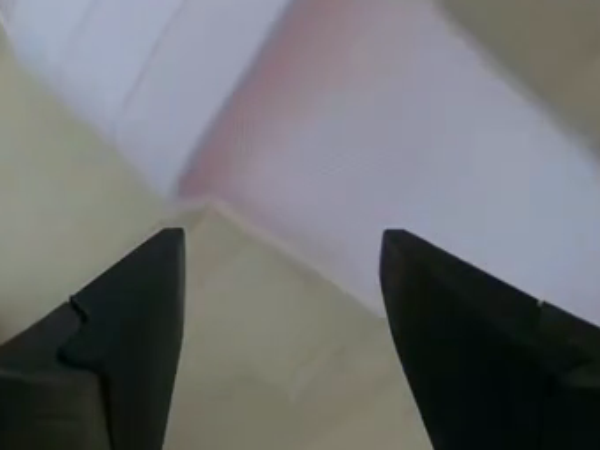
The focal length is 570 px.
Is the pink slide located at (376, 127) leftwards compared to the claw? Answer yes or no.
no
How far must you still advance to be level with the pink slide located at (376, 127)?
around 0.083m
